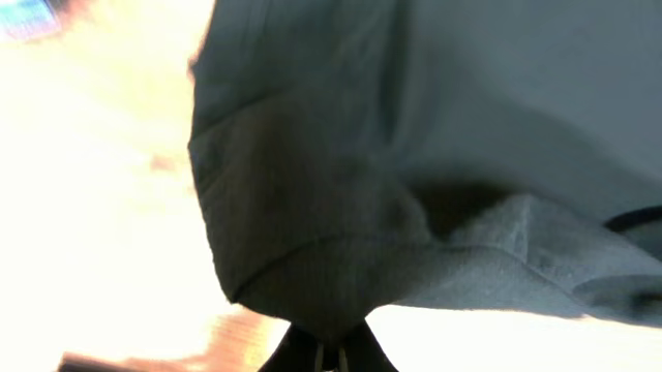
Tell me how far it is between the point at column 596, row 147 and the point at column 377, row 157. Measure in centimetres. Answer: about 14.8 centimetres
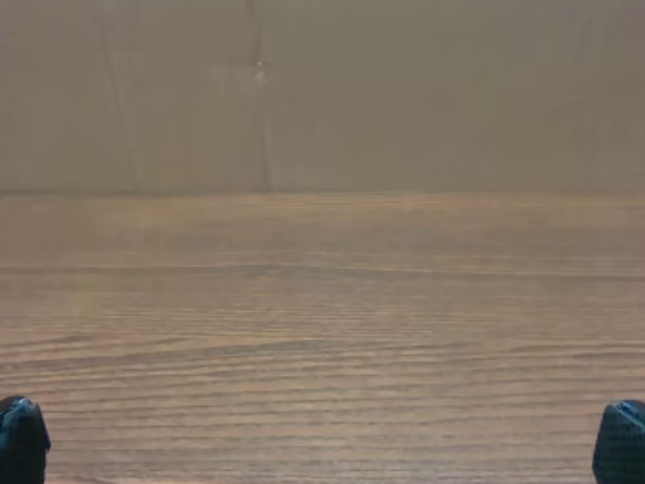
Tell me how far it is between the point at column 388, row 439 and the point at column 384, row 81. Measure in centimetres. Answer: about 35.9 centimetres
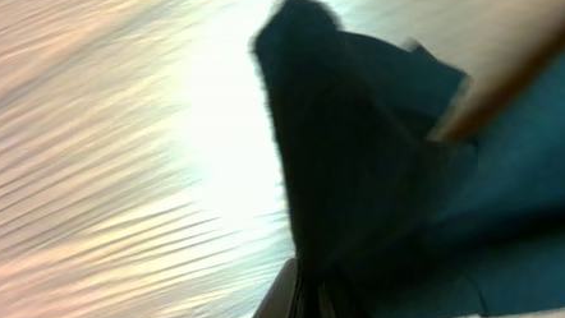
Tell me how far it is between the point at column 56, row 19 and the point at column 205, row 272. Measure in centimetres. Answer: about 18.6 centimetres
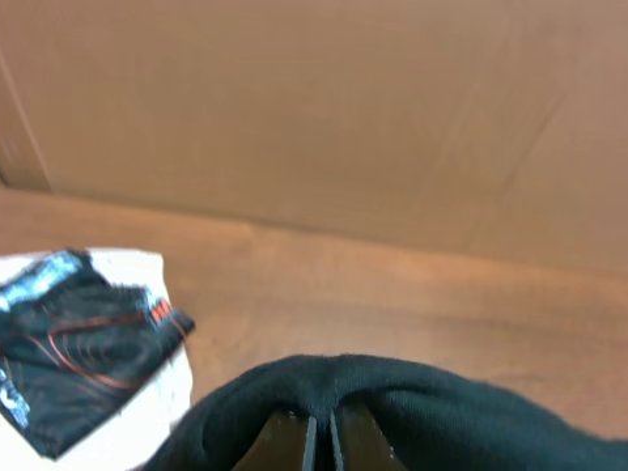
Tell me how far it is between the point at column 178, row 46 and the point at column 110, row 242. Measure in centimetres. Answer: about 35.0 centimetres
